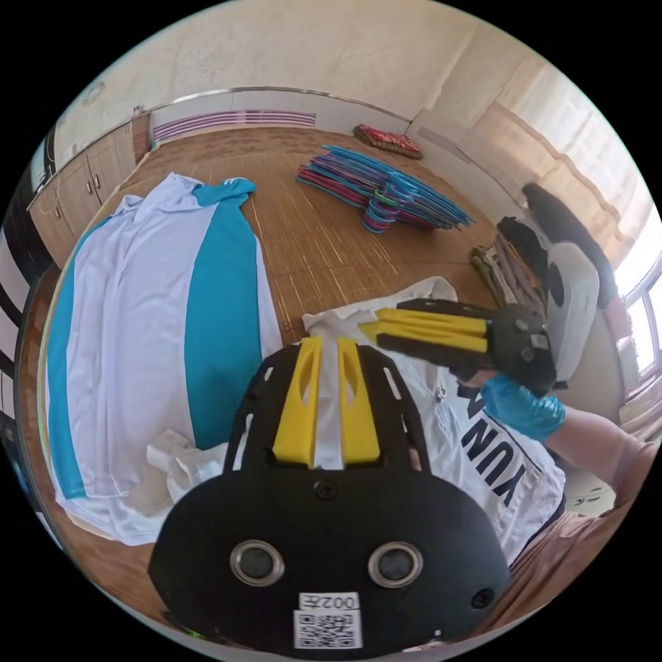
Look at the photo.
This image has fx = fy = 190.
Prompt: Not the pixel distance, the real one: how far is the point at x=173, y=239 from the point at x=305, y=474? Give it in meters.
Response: My estimate is 0.447 m.

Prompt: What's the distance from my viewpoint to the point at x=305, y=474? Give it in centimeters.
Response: Roughly 4.9 cm.

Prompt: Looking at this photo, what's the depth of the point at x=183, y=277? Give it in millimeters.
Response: Maybe 249 mm.

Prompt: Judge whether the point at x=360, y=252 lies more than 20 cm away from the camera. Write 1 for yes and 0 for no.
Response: 1

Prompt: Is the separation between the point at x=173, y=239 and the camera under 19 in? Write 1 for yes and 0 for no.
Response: 1

